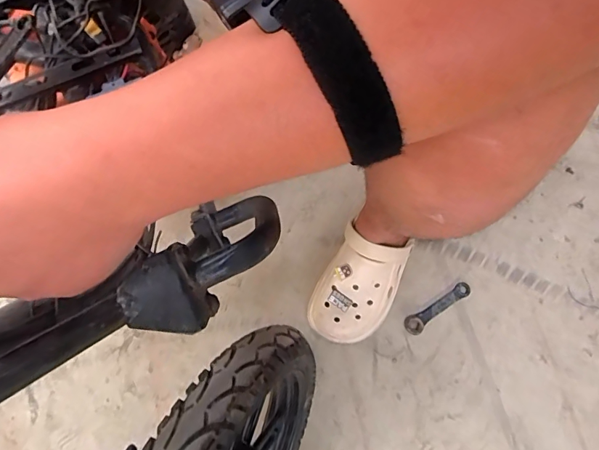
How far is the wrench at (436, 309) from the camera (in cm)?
67.9
